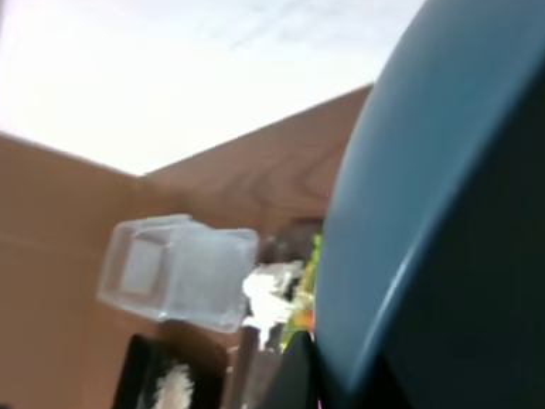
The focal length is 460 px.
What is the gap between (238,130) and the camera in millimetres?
758

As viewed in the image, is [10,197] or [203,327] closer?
[203,327]

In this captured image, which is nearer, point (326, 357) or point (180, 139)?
point (326, 357)

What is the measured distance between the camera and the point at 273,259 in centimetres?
57.3

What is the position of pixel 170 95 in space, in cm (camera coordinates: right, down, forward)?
(-14.5, -15.8, 68.4)

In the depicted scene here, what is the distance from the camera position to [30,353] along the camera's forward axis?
1047mm

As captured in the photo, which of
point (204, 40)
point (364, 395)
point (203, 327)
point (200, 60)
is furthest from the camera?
point (203, 327)

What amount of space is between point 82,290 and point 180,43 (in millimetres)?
768

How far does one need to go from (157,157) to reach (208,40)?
541 millimetres

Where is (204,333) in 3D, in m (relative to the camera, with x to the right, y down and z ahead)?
(-0.095, 0.184, 0.673)

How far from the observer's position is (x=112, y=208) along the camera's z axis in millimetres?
1164

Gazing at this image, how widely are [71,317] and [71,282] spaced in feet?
0.261

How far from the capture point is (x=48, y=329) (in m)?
1.069

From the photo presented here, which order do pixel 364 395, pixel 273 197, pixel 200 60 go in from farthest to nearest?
pixel 273 197 > pixel 200 60 > pixel 364 395

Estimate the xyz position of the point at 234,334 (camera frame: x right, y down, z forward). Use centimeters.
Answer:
(-4.8, 16.9, 60.9)

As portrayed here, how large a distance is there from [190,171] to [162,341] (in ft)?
1.061

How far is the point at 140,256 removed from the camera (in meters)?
0.845

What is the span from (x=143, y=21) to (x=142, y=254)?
45.1 centimetres

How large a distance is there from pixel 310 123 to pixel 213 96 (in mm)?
146

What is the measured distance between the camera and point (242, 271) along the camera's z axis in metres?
0.626

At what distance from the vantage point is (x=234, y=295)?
2.036 ft

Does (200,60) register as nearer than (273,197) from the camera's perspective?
Yes

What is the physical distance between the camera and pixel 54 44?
0.610m
